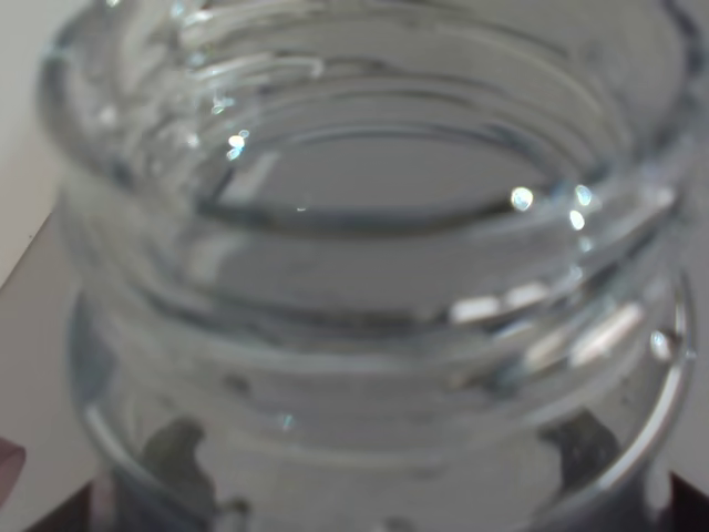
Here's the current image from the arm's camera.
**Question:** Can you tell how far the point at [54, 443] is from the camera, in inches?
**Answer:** 17.7 in

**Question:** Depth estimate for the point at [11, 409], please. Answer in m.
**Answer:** 0.449 m

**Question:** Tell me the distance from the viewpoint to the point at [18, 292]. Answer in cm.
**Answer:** 46.2 cm

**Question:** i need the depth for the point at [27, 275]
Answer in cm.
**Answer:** 46.4 cm

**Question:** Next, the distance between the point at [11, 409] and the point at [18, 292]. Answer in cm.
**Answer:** 7.8 cm

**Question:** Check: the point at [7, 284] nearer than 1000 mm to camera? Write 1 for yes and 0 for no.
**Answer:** 1

